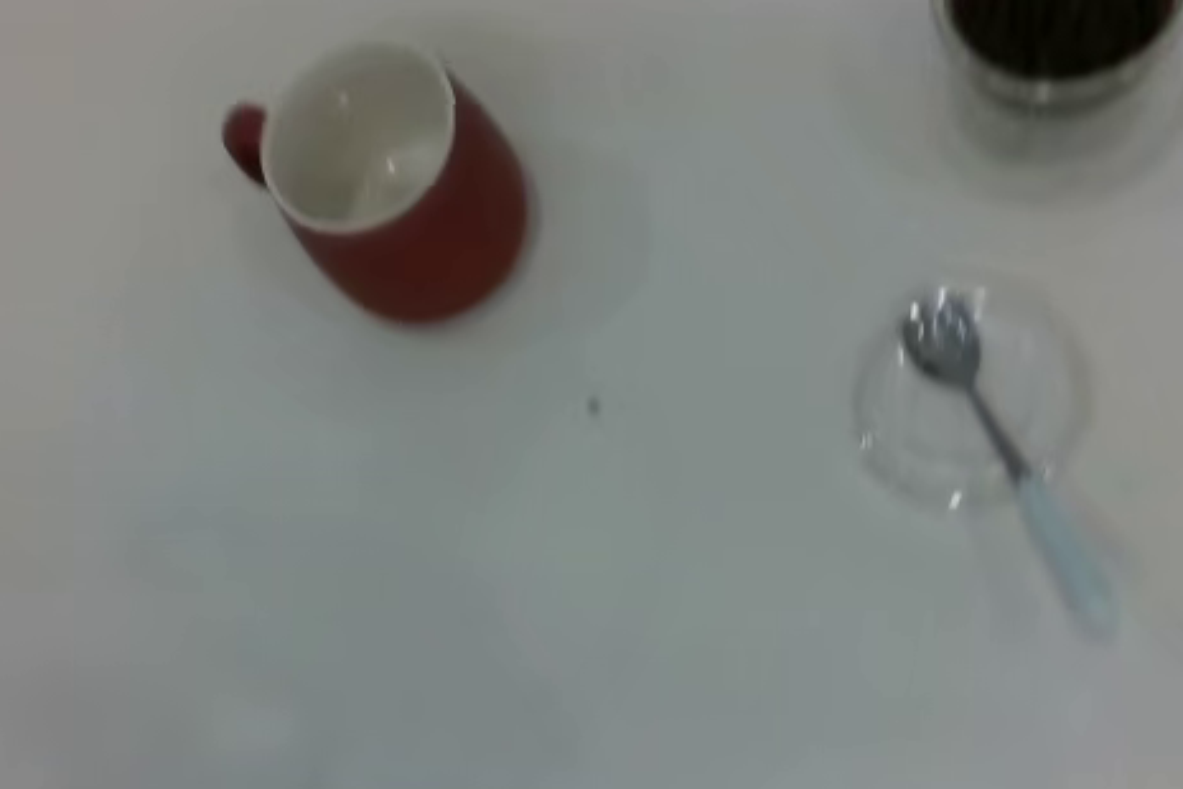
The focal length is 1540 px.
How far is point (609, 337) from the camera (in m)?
0.624
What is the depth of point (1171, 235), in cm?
57.6
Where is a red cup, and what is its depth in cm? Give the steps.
Pixel: (385, 164)
Endpoints: (308, 71), (486, 293)
Apparent size = sqrt((486 - 308)^2 + (293 - 71)^2) = 285 px
Real size ≈ 10.9 cm
Depth = focal length * real size / apparent size = 1540 * 10.9 / 285 = 58.9 cm
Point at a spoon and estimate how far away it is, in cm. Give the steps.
Pixel: (937, 324)
Endpoints: (922, 299), (1092, 634)
Apparent size = sqrt((1092 - 922)^2 + (634 - 299)^2) = 376 px
Real size ≈ 14.2 cm
Depth = focal length * real size / apparent size = 1540 * 14.2 / 376 = 58.2 cm
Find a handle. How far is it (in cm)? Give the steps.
Pixel: (1067, 553)
Endpoints: (1028, 477), (1110, 635)
Apparent size = sqrt((1110 - 1028)^2 + (635 - 477)^2) = 178 px
Real size ≈ 6.4 cm
Depth = focal length * real size / apparent size = 1540 * 6.4 / 178 = 55.4 cm
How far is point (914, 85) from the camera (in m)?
0.613
